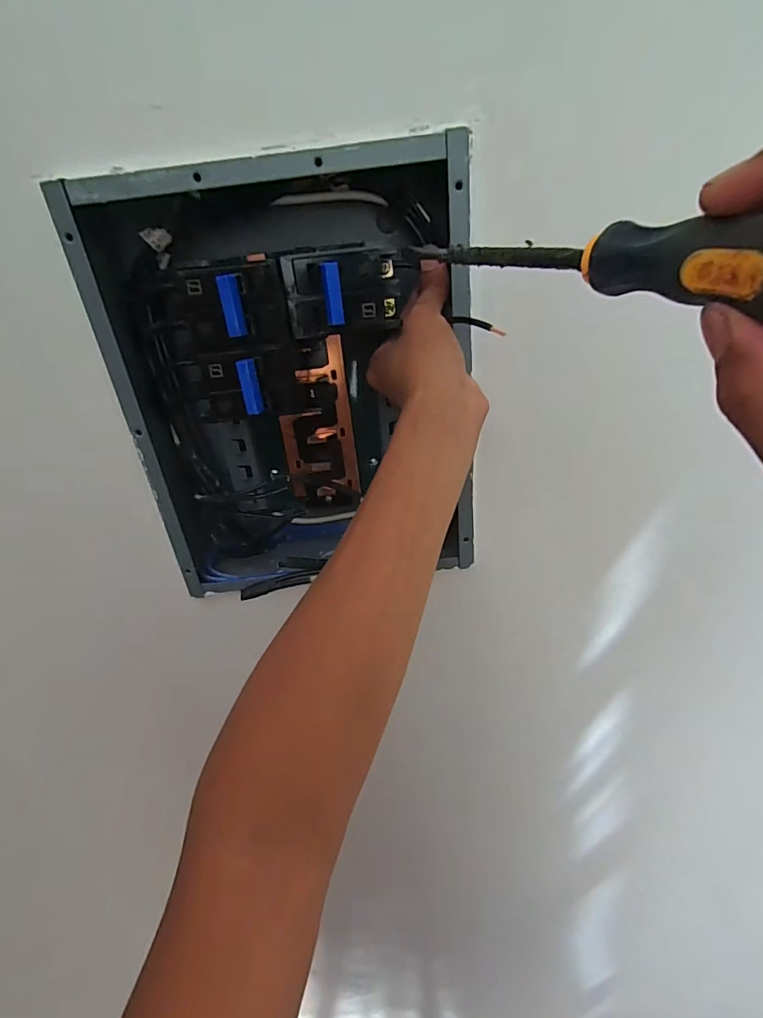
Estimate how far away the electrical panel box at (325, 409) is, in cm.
38.5
